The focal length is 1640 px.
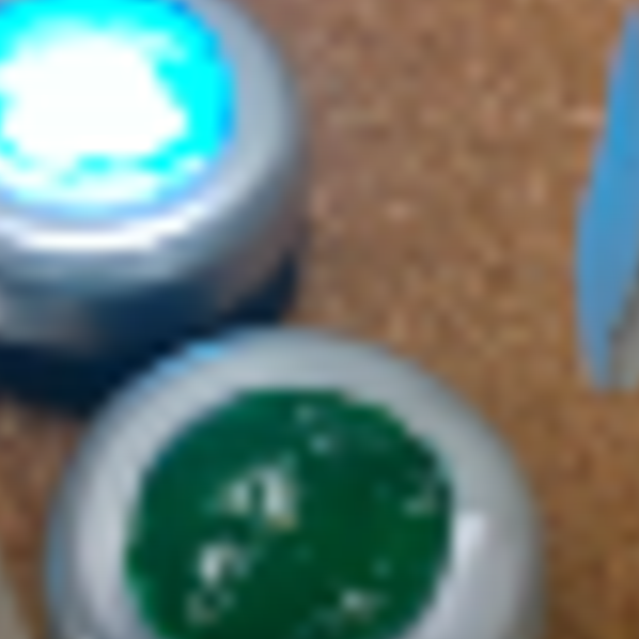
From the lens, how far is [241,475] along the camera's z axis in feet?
0.69

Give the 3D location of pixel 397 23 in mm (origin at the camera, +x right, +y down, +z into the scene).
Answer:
(15, -57, 315)

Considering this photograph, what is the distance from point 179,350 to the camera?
254 mm

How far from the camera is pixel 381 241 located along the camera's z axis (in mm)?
285

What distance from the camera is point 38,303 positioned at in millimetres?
242

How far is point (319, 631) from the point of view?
0.20m

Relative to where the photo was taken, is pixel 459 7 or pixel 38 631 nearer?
pixel 38 631

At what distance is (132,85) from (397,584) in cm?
8.9

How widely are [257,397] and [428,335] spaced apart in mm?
62

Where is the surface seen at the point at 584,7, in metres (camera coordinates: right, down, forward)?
(0.051, -0.061, 0.319)

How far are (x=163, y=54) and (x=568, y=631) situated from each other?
10.7 cm

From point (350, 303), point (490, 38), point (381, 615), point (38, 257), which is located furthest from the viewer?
point (490, 38)

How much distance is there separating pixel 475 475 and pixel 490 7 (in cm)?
12.9

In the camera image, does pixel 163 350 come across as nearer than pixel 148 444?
No

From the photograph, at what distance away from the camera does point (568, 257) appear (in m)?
0.28

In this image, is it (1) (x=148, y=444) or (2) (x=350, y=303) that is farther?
(2) (x=350, y=303)

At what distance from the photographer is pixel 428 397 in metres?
0.23

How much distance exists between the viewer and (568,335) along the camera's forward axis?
0.28 meters

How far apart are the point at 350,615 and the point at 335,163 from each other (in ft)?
0.37

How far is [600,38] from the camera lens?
0.32 metres

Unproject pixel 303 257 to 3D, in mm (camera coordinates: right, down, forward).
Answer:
(-3, -11, 280)

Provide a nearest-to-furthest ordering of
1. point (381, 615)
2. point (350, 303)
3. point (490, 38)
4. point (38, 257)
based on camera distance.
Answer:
point (381, 615) < point (38, 257) < point (350, 303) < point (490, 38)

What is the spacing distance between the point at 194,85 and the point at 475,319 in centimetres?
6.4
